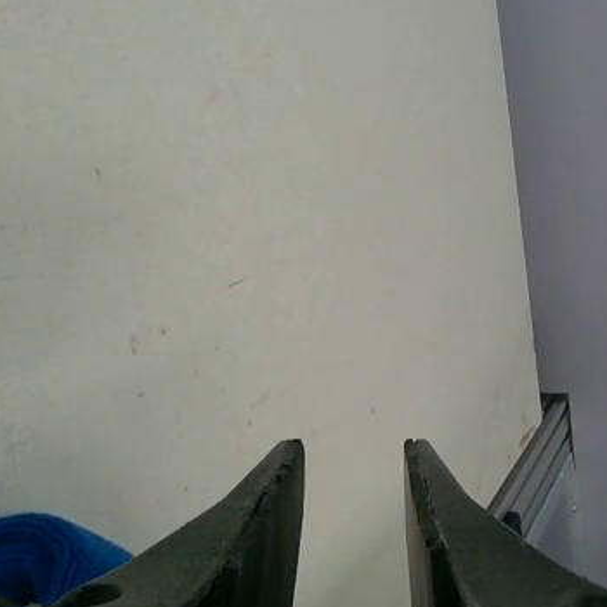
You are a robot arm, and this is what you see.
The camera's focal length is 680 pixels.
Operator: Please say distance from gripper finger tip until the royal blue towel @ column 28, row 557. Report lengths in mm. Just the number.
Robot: 125
